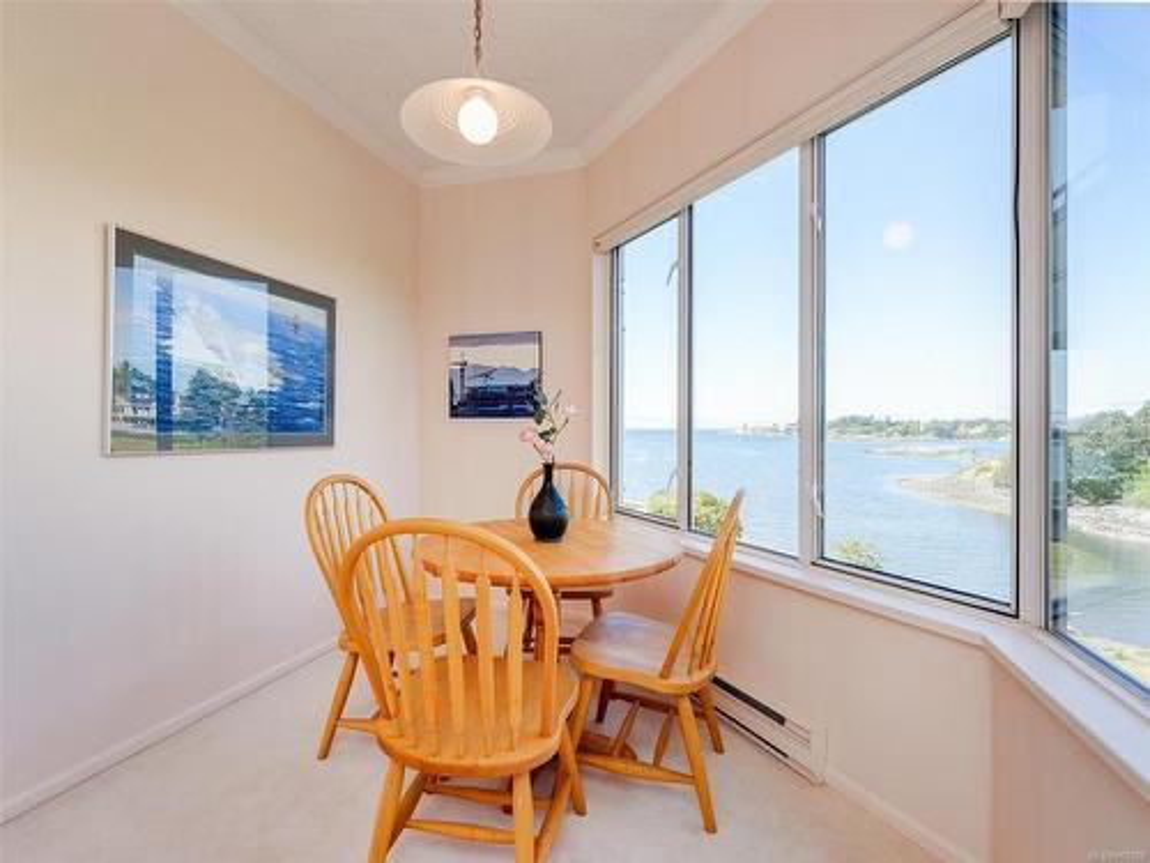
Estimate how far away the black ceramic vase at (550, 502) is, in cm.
197.9
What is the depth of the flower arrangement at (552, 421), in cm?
198.4
